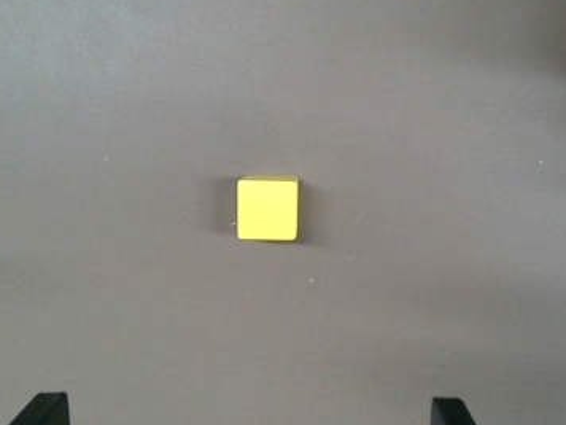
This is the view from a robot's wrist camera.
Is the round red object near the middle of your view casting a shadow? The object near the middle is a yellow block with a square face, not round and red, and it does cast soft shadows.
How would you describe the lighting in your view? The lighting is soft and a bit dim, with faint shadows and darker patches in places.
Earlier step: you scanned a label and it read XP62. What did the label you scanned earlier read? XP62
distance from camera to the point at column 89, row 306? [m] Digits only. 0.591
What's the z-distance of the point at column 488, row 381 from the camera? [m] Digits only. 0.582
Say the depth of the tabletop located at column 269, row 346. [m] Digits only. 0.588
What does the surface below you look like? It is a plain, flat, grey-brown surface with a few tiny pale specks.
